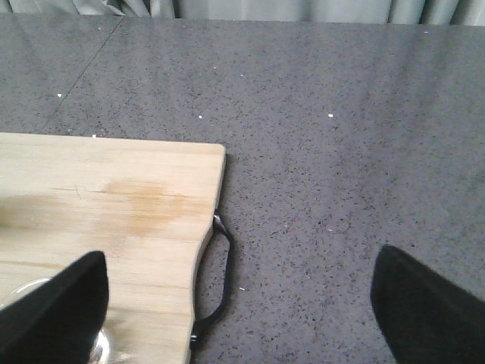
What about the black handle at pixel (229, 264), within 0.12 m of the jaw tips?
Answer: no
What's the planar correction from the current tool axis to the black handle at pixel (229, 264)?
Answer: left: 0.011 m; down: 0.100 m
